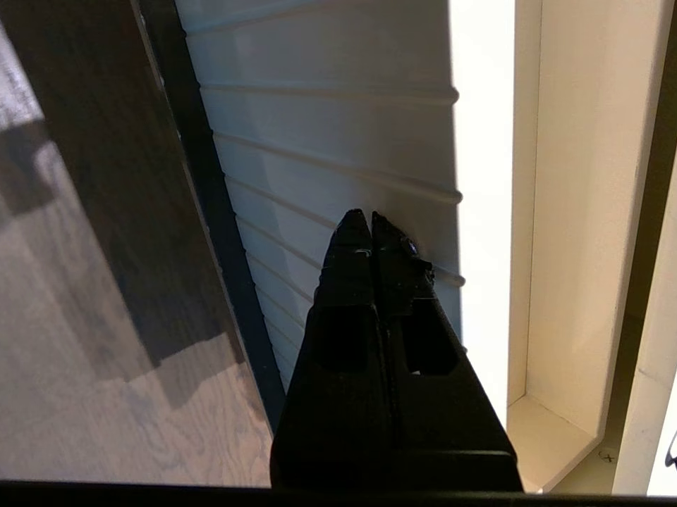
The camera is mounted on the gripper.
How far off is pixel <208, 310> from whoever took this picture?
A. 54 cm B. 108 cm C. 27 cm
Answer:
A. 54 cm
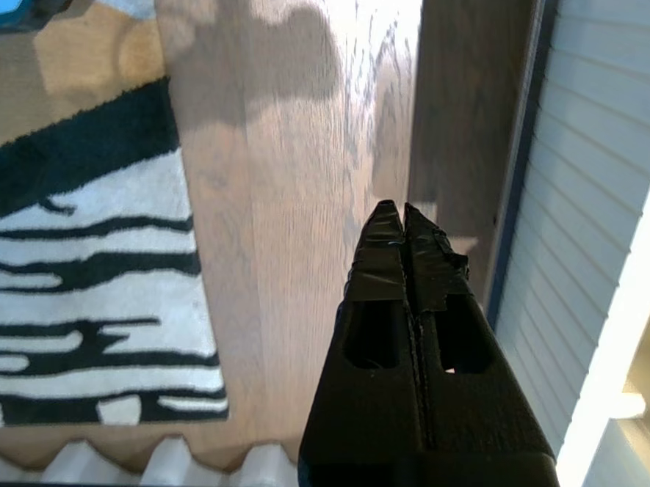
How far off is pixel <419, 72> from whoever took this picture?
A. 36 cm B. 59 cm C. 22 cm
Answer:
B. 59 cm
